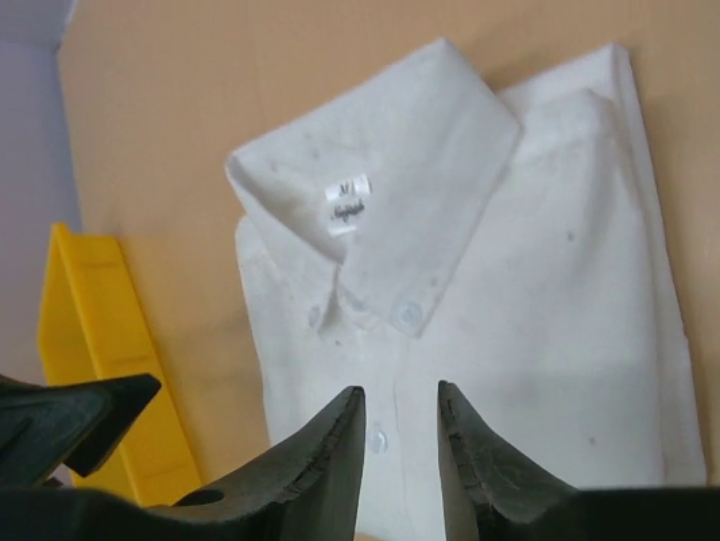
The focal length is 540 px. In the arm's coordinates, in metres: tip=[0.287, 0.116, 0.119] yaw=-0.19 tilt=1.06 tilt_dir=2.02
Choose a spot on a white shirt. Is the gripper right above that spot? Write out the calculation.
White shirt: pixel (502, 270)
Going straight down, the gripper lands at: (545, 365)
Gap right in the picture ≈ -0.019 m
Gap up in the picture ≈ 0.035 m
Picture right, in the arm's axes = (cos(yaw), sin(yaw)) = (cos(-0.19), sin(-0.19)) = (0.982, -0.189)
Picture up, in the arm's axes = (-sin(yaw), cos(yaw)) = (0.189, 0.982)
Move = gap right × picture right + gap up × picture up = -0.019 × (0.982, -0.189) + 0.035 × (0.189, 0.982) = (-0.012, 0.038) m
New position = tip + move = (0.287, 0.116) + (-0.012, 0.038) = (0.275, 0.154) m
Length of the move = √((-0.012)² + 0.038²) = 0.040 m
Lined up (within 0.02 m)? 0.040 ≥ 0.02, so no
